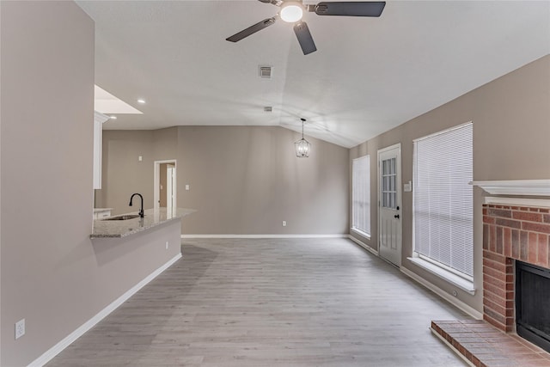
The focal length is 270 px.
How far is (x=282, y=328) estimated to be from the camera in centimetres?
255

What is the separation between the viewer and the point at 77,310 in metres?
2.39

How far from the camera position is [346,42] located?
267 centimetres

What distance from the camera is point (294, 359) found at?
210 centimetres

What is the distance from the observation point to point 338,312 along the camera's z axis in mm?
2877

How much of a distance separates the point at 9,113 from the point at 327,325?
10.0ft

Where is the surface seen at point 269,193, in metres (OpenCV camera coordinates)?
(-0.14, 0.27, 6.95)

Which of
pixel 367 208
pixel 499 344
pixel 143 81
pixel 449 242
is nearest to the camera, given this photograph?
pixel 499 344

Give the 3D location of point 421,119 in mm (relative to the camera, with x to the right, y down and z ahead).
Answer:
(2029, -881, 3711)

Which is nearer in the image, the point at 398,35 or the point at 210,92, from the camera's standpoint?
the point at 398,35

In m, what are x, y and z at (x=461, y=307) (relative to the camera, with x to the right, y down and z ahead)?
(2.00, 1.32, 2.87)

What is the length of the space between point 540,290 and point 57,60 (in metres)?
4.35

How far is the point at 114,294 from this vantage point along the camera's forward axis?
298cm

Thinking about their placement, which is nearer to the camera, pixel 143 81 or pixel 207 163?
pixel 143 81

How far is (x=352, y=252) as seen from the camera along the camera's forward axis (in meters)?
5.49

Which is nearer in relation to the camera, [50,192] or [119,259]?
[50,192]

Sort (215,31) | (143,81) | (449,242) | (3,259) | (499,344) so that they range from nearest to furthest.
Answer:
(3,259)
(499,344)
(215,31)
(449,242)
(143,81)

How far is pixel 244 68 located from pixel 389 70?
5.86 ft

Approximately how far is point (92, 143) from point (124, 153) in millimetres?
5067

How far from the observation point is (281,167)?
6.98 m

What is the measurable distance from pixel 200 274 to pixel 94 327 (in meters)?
1.63

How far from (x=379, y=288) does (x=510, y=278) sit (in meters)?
1.50

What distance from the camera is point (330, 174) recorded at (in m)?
7.02
